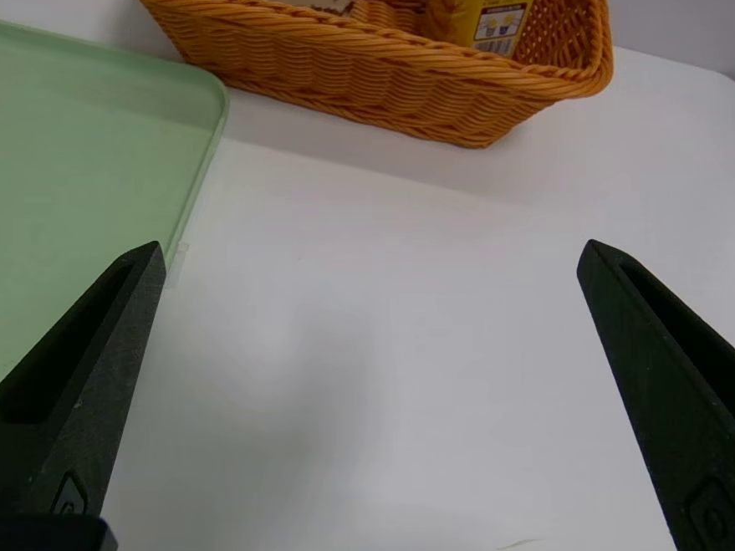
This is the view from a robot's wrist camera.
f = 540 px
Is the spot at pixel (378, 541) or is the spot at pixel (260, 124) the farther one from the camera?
the spot at pixel (260, 124)

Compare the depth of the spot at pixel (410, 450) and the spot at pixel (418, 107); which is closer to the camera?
the spot at pixel (410, 450)

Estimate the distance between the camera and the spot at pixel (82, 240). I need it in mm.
roughly 285mm

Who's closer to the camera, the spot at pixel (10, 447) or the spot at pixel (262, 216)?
the spot at pixel (10, 447)

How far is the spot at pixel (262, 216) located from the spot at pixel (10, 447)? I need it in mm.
roughly 265mm

